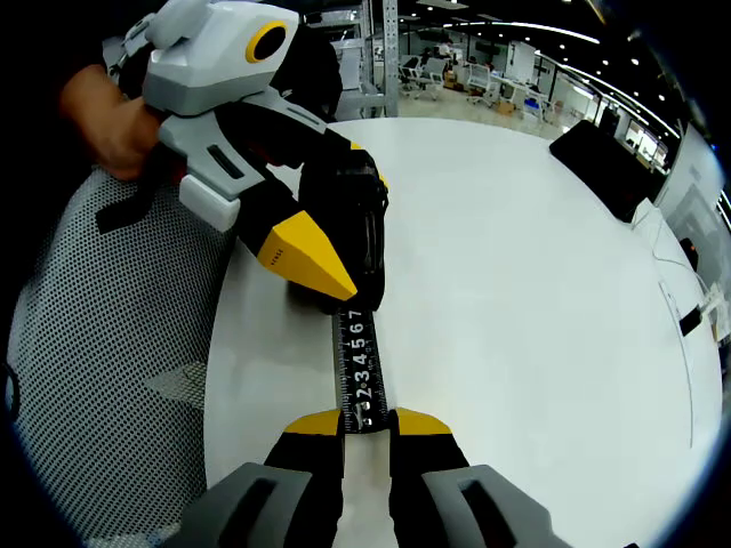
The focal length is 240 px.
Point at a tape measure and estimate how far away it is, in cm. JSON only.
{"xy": [363, 405], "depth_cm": 11.0}
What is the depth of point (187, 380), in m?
0.142
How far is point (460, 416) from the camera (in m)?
0.124
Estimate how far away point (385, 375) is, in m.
0.141
